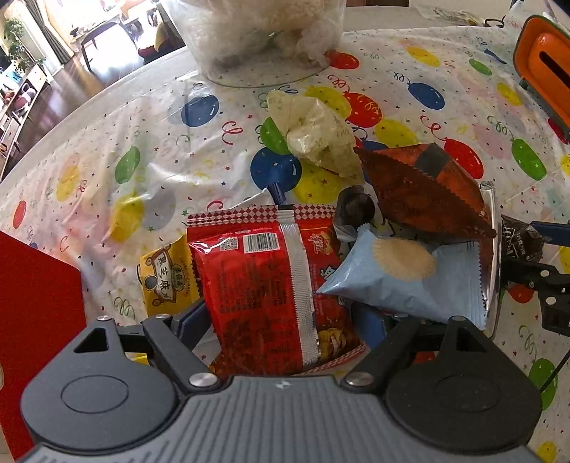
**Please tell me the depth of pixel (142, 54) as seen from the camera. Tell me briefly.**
Close to 166.4 cm.

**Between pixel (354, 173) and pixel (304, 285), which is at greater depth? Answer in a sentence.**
Pixel (354, 173) lies farther out.

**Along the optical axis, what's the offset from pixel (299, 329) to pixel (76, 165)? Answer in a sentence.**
My estimate is 12.2 cm.

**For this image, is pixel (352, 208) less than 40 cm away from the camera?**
Yes.

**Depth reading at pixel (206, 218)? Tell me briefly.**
Somewhere near 16.0 cm.

